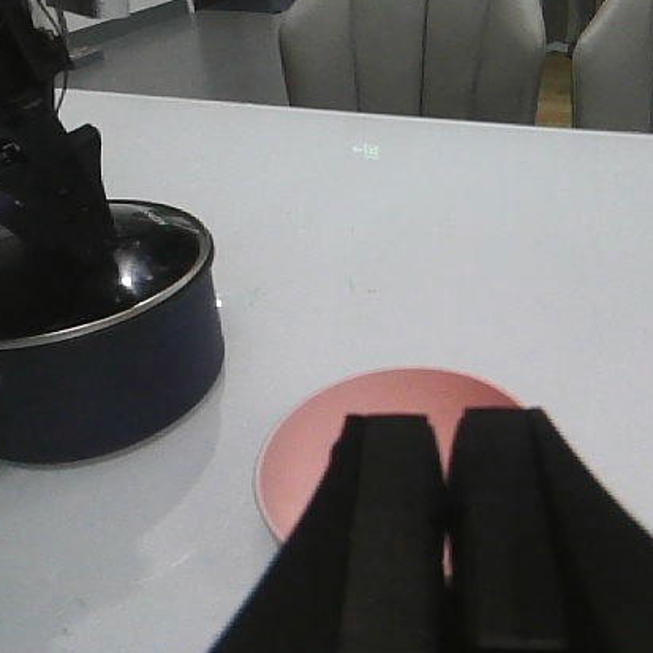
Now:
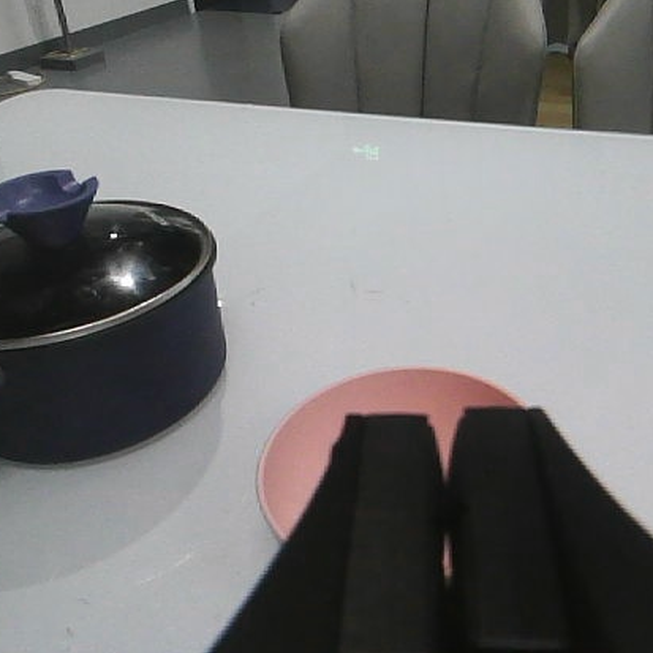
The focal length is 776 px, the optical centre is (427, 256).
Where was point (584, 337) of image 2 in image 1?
[583, 337]
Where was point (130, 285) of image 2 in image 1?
[128, 284]
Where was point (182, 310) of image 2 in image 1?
[180, 310]
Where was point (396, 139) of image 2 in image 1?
[395, 139]
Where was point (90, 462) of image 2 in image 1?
[89, 462]
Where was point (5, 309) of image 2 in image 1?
[3, 308]
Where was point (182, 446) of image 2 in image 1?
[181, 446]
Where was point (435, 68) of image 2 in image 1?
[434, 67]
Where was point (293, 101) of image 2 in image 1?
[292, 101]
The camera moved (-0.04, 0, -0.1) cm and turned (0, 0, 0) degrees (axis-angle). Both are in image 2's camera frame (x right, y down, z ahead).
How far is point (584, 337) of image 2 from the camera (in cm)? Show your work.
Same point in image 1: (583, 337)
Lens distortion: small
Corrected for the turn = (583, 337) rotated by (0, 0, 0) degrees = (583, 337)
Shift in x = 583 - 584 = -1 px, too small to triangulate
Estimated depth ≈ 53.8 cm
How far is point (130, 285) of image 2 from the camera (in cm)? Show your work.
Same point in image 1: (128, 284)
Lens distortion: small
Corrected for the turn = (128, 284) rotated by (0, 0, 0) degrees = (128, 284)
Shift in x = 128 - 130 = -2 px, too small to triangulate
Estimated depth ≈ 44.0 cm
